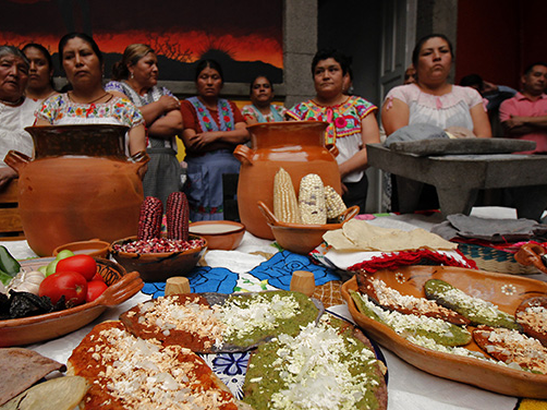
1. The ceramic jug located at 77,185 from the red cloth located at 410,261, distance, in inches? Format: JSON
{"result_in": 28.8}
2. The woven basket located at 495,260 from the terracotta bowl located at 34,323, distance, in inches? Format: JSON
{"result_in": 35.8}
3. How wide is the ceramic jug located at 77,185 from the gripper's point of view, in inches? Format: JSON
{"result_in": 12.9}
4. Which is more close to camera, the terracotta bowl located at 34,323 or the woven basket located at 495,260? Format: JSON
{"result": "terracotta bowl"}
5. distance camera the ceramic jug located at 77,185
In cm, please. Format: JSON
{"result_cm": 102.9}
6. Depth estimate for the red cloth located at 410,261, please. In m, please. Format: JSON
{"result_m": 0.820}
